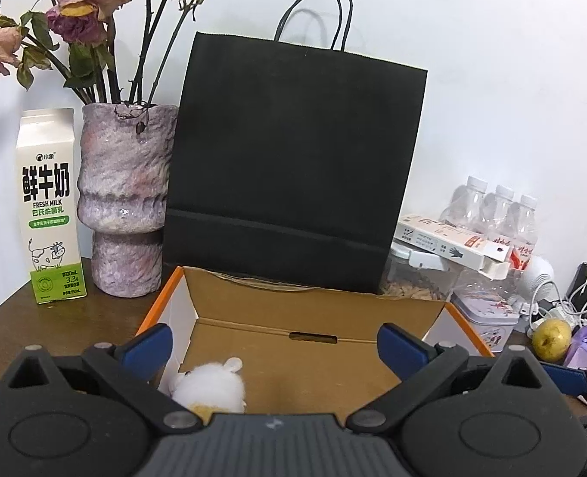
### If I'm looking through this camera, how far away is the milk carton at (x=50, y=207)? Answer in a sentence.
The distance between the camera and the milk carton at (x=50, y=207) comes out to 28.5 cm.

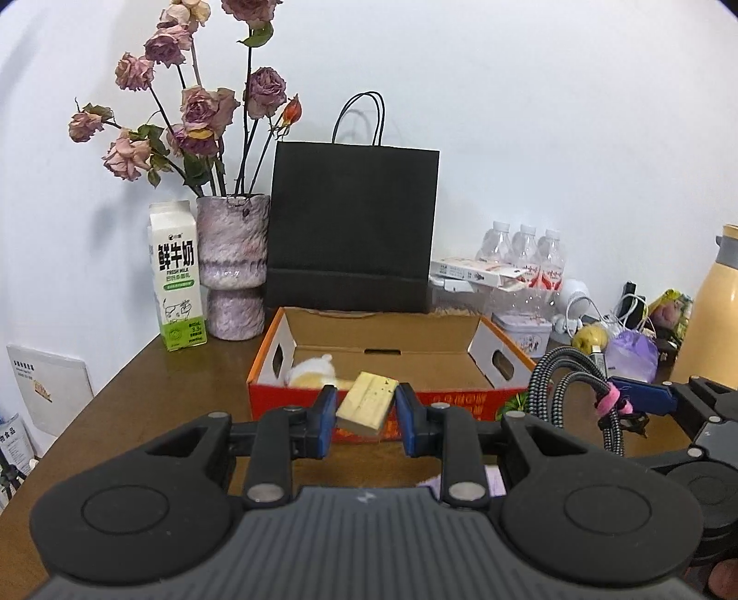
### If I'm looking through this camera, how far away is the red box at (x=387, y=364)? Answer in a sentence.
The distance between the camera and the red box at (x=387, y=364) comes out to 52.1 cm.

